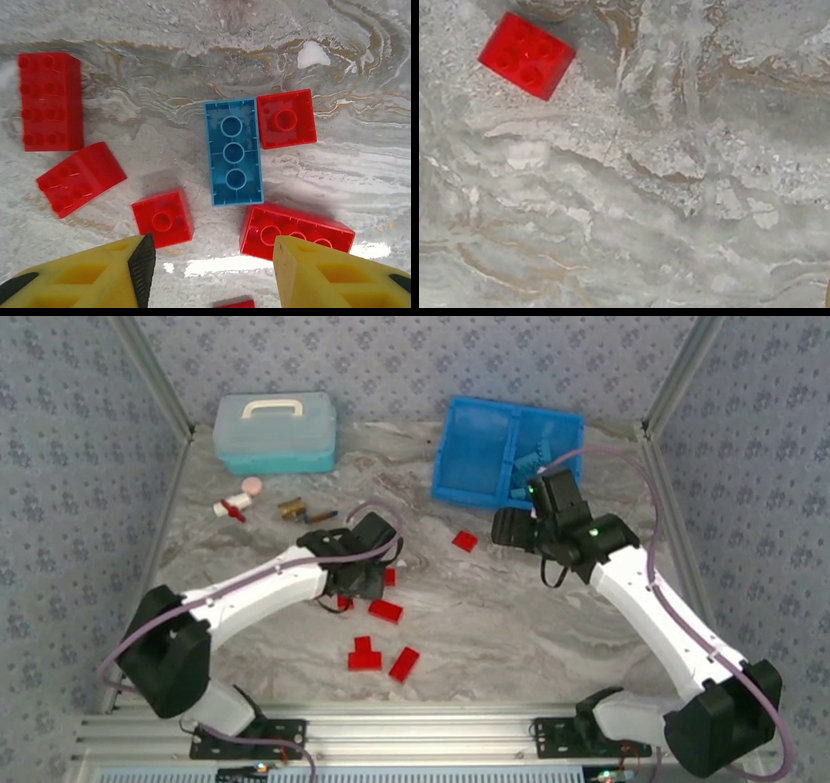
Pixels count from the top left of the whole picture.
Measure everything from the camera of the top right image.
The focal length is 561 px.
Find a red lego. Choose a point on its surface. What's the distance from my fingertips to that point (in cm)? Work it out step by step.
Where the fingertips would meet: at (609, 285), depth: about 9.3 cm
Red lego: at (527, 55), depth: about 29.2 cm
Forward = object depth - fingertip depth = 29.2 - 9.3 = 19.9 cm
Right of the fingertips: about -4.1 cm
Down from the fingertips: about -4.5 cm
Straight-line distance = sqrt(forward^2 + right^2 + down^2) = sqrt(19.9^2 + (-4.1)^2 + (-4.5)^2) = 20.8 cm
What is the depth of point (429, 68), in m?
0.325
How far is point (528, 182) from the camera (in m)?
0.299
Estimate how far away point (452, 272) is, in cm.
29.9
